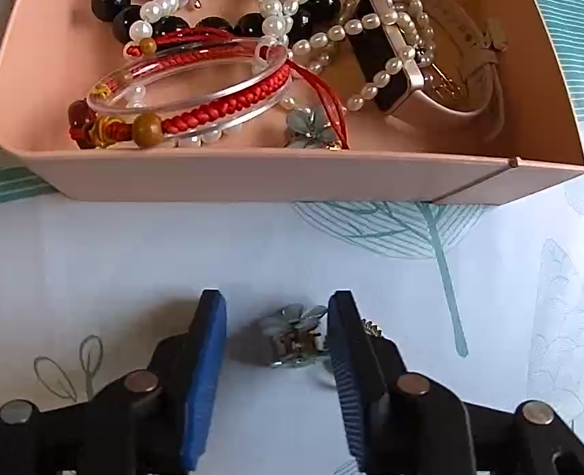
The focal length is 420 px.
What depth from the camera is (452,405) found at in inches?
2.91

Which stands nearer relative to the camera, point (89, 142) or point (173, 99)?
point (89, 142)

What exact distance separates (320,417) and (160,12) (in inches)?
5.80

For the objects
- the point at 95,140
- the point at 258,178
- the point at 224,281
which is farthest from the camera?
the point at 224,281

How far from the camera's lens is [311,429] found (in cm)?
13.1

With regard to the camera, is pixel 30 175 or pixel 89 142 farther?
pixel 30 175

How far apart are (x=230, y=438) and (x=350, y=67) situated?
0.459 feet

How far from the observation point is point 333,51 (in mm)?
149

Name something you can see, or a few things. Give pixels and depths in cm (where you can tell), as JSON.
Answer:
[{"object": "watch", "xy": [415, 86], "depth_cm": 12.7}, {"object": "pink box", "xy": [274, 180], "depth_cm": 11.4}, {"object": "clear bangle", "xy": [190, 93]}]

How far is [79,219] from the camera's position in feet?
0.41

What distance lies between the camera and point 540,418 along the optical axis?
0.07 meters

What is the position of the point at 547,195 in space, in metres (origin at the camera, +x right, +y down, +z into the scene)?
(0.116, -0.016, 0.164)

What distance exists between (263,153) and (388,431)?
0.212 ft

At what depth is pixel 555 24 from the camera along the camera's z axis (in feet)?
0.61

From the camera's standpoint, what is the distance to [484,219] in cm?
15.5

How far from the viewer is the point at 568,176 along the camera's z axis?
0.12m

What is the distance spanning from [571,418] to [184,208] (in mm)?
194

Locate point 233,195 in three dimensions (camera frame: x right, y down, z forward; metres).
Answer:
(-0.018, -0.013, 0.127)
